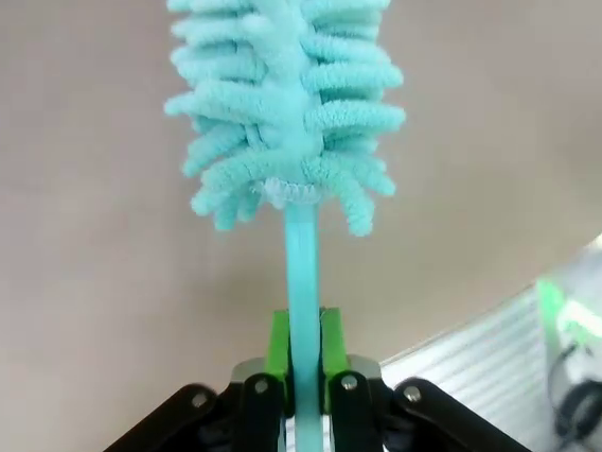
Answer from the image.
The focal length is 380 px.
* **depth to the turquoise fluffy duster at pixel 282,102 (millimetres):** 92
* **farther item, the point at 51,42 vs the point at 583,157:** point at 583,157
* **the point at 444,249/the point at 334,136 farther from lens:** point at 444,249
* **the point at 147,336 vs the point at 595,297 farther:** point at 595,297
